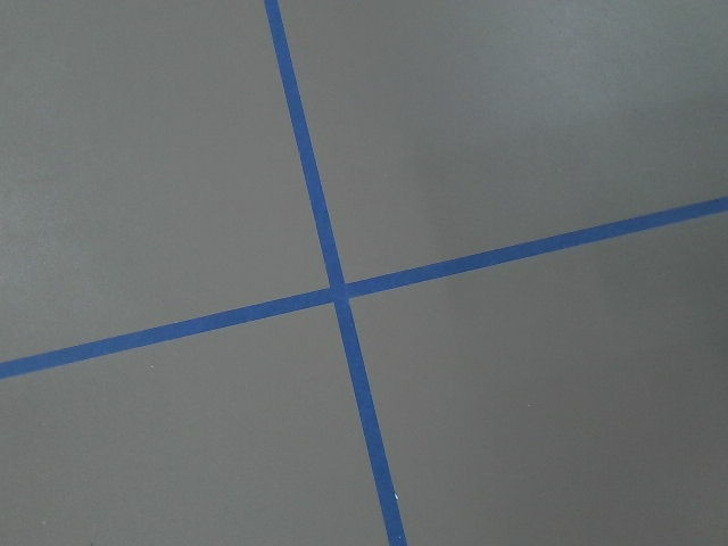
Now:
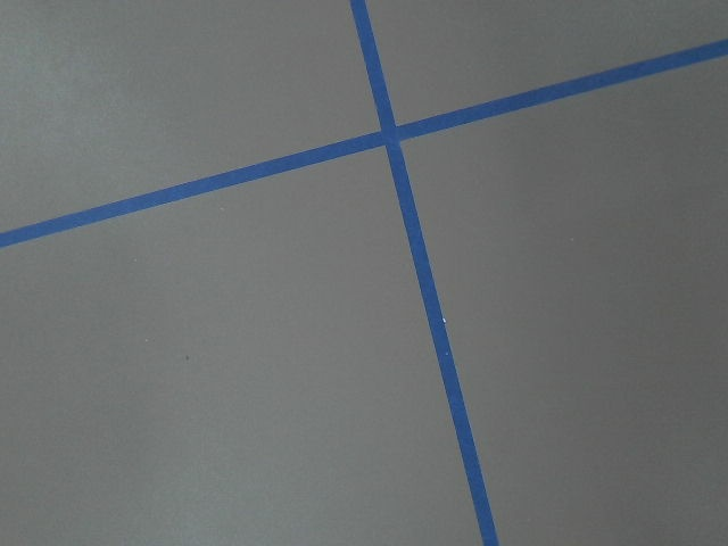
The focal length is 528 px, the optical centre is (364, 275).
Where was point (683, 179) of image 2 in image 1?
[632, 343]
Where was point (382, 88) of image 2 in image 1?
[332, 245]
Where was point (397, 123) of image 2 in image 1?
[346, 281]
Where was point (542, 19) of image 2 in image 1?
[485, 188]
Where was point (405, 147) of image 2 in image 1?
[354, 304]
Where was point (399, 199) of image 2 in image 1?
[348, 359]
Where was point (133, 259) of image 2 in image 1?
[41, 423]
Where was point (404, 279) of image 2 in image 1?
[352, 448]
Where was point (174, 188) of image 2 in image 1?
[100, 342]
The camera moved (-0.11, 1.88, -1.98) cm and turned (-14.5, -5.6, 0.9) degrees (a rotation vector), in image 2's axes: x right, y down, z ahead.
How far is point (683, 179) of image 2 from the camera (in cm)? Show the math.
In image 1: (632, 343)
Lens distortion: small
Corrected for the turn = (632, 343) rotated by (14.5, 5.6, -0.9) degrees = (701, 204)
Disparity in y = 204 - 179 = 25 px
Pixels from centre = 204 - 275 = -71 px
Depth = (focal length * move down - pixels from centre * move ahead) / disparity = (528 * 1.88 - (-71) * (-1.98)) / 25 = (992.64 - 140.58) / 25 = 852.06 / 25 = 34.1 cm
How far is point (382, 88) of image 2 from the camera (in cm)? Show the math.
In image 1: (332, 245)
Lens distortion: small
Corrected for the turn = (332, 245) rotated by (14.5, 5.6, -0.9) degrees = (382, 106)
Disparity in y = 106 - 88 = 18 px
Pixels from centre = 106 - 275 = -169 px
Depth = (focal length * move down - pixels from centre * move ahead) / disparity = (528 * 1.88 - (-169) * (-1.98)) / 18 = (992.64 - 334.62) / 18 = 658.02 / 18 = 36.6 cm
